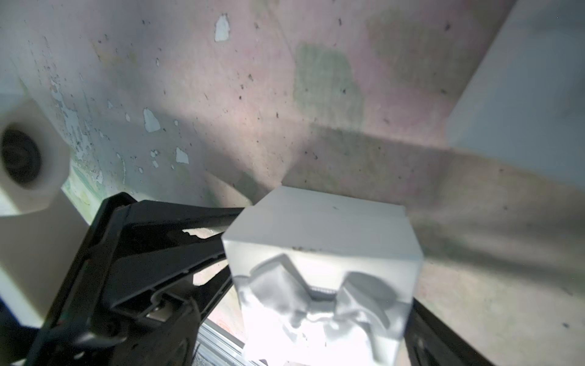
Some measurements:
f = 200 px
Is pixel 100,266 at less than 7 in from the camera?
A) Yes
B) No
A
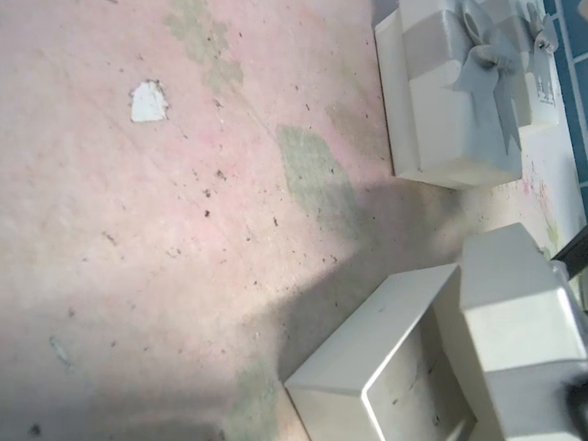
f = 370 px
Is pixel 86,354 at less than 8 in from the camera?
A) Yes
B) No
A
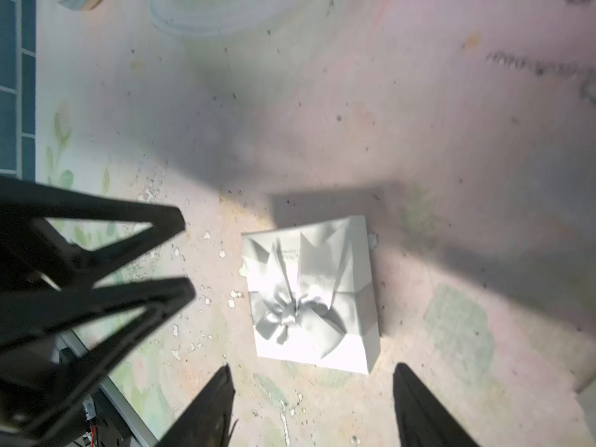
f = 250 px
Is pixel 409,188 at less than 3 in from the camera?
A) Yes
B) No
B
